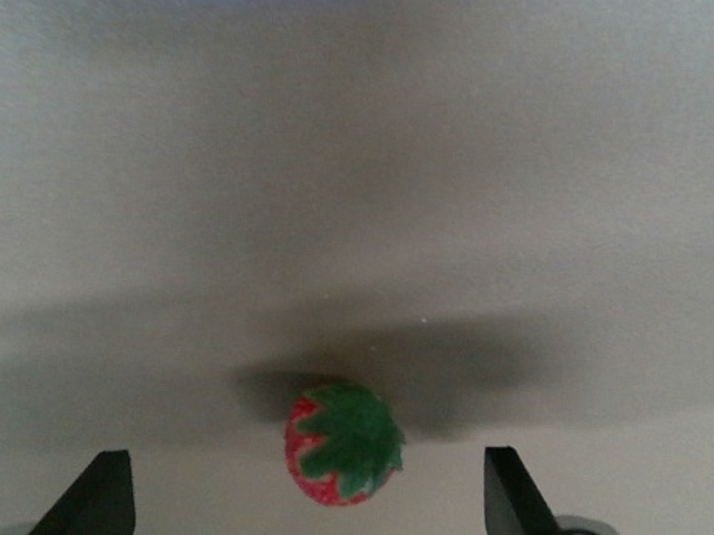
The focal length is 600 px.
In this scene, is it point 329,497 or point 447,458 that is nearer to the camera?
point 329,497

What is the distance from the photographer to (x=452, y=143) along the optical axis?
5.27 inches

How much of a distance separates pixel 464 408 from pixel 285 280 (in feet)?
0.213

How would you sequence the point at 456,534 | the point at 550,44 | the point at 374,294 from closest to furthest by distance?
the point at 550,44, the point at 374,294, the point at 456,534

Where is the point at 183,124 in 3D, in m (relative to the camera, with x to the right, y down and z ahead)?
(-0.040, -0.033, 0.134)

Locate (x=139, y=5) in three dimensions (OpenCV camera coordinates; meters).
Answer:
(-0.045, -0.055, 0.121)

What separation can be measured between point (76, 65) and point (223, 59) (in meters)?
0.033

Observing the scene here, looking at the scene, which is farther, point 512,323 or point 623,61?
point 512,323

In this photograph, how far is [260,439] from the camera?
184 mm

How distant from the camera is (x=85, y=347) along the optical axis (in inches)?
6.62

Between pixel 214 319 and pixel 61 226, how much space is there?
1.78 inches

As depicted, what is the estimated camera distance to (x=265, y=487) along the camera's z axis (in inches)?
7.65

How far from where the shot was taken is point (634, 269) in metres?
0.148

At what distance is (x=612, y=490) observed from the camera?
0.188 metres

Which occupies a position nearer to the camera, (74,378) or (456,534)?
(74,378)

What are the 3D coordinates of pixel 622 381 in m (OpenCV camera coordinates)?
(0.073, 0.031, 0.166)

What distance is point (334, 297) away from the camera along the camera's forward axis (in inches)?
6.18

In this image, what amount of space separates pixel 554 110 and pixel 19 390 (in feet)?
0.550

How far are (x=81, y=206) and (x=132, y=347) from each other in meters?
0.044

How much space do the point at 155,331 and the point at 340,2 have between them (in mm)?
99

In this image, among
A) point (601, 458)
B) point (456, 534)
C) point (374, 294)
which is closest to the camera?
point (374, 294)

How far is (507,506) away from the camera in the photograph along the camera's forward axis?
12.7 cm

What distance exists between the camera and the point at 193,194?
0.143 m
